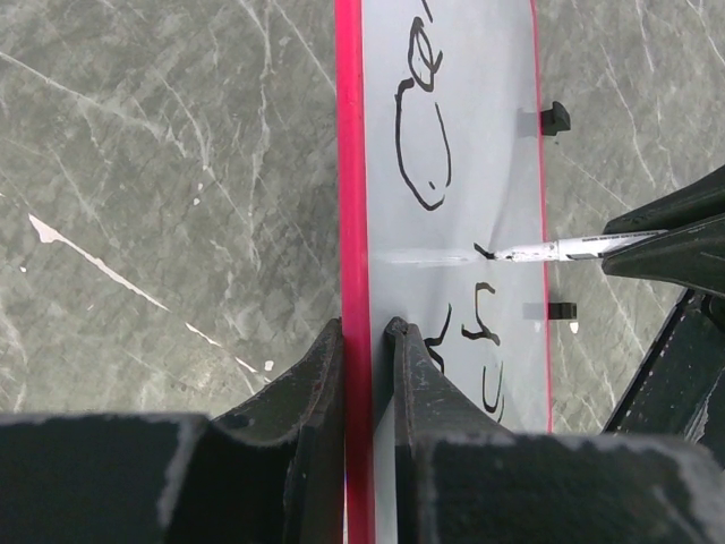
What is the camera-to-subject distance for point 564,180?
0.397 metres

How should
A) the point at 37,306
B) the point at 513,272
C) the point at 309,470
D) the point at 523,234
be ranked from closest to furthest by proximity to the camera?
the point at 309,470, the point at 513,272, the point at 523,234, the point at 37,306

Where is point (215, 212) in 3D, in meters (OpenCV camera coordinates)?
(-0.099, -0.040, 0.341)

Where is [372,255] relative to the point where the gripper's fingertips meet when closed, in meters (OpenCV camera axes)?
(-0.002, -0.023, -0.016)

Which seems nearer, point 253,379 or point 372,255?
point 372,255

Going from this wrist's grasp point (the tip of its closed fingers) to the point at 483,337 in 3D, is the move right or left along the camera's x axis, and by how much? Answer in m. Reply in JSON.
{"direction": "right", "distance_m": 0.050}

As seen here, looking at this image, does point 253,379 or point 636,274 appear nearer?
point 636,274

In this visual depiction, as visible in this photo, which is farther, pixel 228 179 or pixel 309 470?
pixel 228 179

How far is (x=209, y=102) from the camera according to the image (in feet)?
1.126

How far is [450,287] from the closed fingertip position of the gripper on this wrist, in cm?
4.7

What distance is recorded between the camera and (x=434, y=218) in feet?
0.571

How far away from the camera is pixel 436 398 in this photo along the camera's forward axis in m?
0.088

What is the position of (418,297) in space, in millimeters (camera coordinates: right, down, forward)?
(19, 8, 159)

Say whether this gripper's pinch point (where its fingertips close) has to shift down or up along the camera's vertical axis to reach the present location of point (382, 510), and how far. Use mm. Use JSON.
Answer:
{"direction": "down", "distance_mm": 41}

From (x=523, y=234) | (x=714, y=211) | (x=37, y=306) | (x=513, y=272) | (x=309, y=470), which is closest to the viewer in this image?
(x=309, y=470)

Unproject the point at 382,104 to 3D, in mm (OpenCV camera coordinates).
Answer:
(6, -49, 144)

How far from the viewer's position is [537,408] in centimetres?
30.0

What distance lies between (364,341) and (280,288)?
0.751 ft

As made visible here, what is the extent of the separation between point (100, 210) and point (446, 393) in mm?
307

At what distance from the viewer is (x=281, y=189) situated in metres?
0.350

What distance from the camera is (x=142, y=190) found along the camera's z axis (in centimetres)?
33.2

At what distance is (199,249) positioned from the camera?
33.7cm

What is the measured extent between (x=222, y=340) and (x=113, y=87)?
7.13 inches

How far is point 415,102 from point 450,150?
3.3 centimetres

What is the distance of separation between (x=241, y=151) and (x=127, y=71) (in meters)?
0.088

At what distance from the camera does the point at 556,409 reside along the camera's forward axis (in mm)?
385

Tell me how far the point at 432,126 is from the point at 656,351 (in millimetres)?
351
